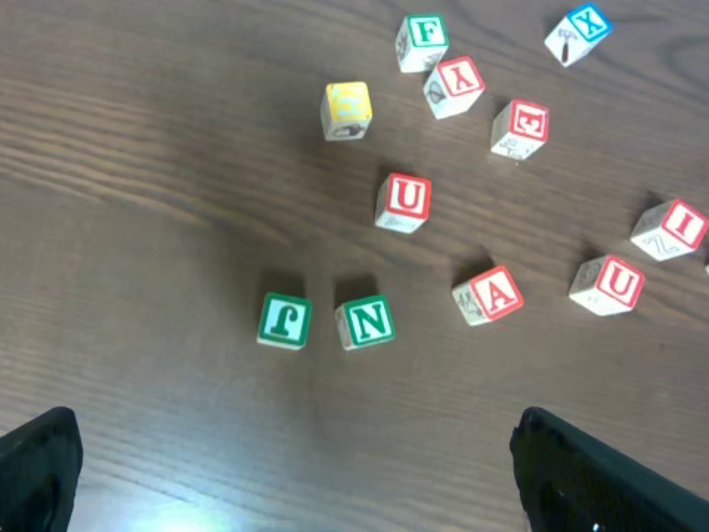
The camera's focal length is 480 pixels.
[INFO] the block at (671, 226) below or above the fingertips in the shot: Above.
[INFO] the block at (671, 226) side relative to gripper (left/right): Right.
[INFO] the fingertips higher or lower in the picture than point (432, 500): Higher.
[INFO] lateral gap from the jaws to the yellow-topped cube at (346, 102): 3.9 cm to the right.
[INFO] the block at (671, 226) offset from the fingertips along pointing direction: 25.3 cm.
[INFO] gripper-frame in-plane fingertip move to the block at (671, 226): 27.6 cm to the right, 5.4 cm down.
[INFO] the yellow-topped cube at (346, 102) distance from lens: 34.6 cm.
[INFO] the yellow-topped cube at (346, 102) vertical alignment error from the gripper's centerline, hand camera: 2.6 cm up.
